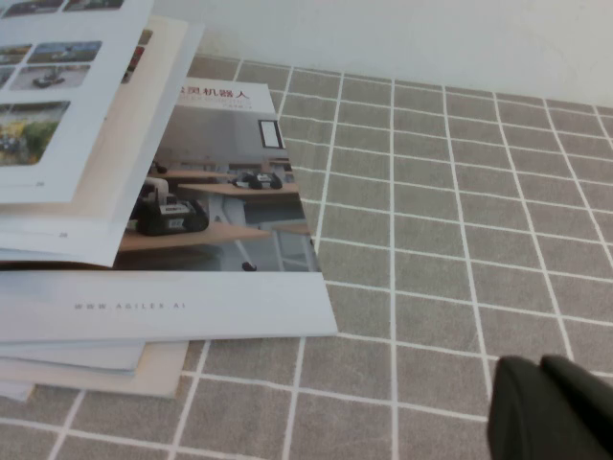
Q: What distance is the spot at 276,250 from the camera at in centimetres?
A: Maybe 35.0 cm.
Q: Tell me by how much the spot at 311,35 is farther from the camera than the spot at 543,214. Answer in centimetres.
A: Roughly 11.8 cm.
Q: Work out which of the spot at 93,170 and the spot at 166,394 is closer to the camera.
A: Should be the spot at 166,394.
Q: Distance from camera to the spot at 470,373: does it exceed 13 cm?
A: Yes
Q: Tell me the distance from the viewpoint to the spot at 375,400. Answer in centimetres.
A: The camera is 28.3 cm from the spot at 375,400.
